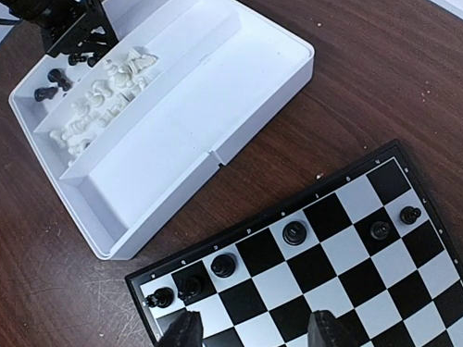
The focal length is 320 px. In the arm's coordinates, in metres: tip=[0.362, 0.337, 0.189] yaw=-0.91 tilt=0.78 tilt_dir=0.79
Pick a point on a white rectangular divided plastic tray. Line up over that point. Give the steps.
White rectangular divided plastic tray: at (230, 67)
Going straight down, the gripper lands at: (280, 293)
Gap right in the picture ≈ -0.045 m
Gap up in the picture ≈ 0.225 m
Picture right, in the arm's axes = (cos(yaw), sin(yaw)) = (cos(-0.91), sin(-0.91)) = (0.614, -0.790)
Picture up, in the arm's axes = (-sin(yaw), cos(yaw)) = (0.790, 0.614)
Move = gap right × picture right + gap up × picture up = -0.045 × (0.614, -0.790) + 0.225 × (0.790, 0.614) = (0.150, 0.174) m
Goal = tip + move = (0.362, 0.337) + (0.150, 0.174) = (0.512, 0.511) m
Length of the move = √(0.150² + 0.174²) = 0.230 m
Lined up before moving (within 0.02 m)? 0.230 ≥ 0.02, so no
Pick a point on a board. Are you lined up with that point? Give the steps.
Board: at (398, 287)
Going straight down, the gripper lands at: (280, 293)
Gap right in the picture ≈ 0.099 m
Gap up in the picture ≈ -0.003 m
Picture right, in the arm's axes = (cos(yaw), sin(yaw)) = (cos(-0.91), sin(-0.91)) = (0.614, -0.790)
Picture up, in the arm's axes = (-sin(yaw), cos(yaw)) = (0.790, 0.614)
Move = gap right × picture right + gap up × picture up = 0.099 × (0.614, -0.790) + (-0.003) × (0.790, 0.614) = (0.058, -0.080) m
Goal = tip + move = (0.362, 0.337) + (0.058, -0.080) = (0.420, 0.257) m
Length of the move = √(0.058² + (-0.080)²) = 0.099 m
Lined up (within 0.02 m)? 0.099 ≥ 0.02, so no
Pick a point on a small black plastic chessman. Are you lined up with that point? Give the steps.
Small black plastic chessman: at (162, 298)
Going straight down, the gripper lands at: (280, 293)
Gap right in the picture ≈ -0.099 m
Gap up in the picture ≈ -0.007 m
Picture right, in the arm's axes = (cos(yaw), sin(yaw)) = (cos(-0.91), sin(-0.91)) = (0.614, -0.790)
Picture up, in the arm's axes = (-sin(yaw), cos(yaw)) = (0.790, 0.614)
Move = gap right × picture right + gap up × picture up = -0.099 × (0.614, -0.790) + (-0.007) × (0.790, 0.614) = (-0.066, 0.074) m
Goal = tip + move = (0.362, 0.337) + (-0.066, 0.074) = (0.296, 0.411) m
Length of the move = √((-0.066)² + 0.074²) = 0.099 m
Lined up (within 0.02 m)? 0.099 ≥ 0.02, so no
